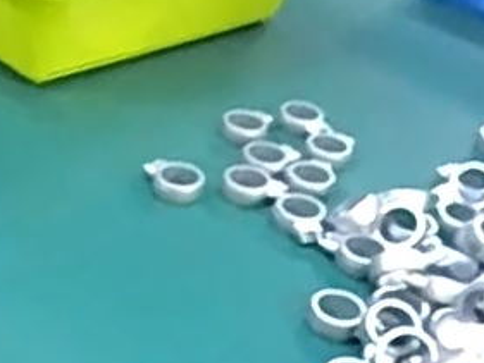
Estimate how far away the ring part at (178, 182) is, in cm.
54.8
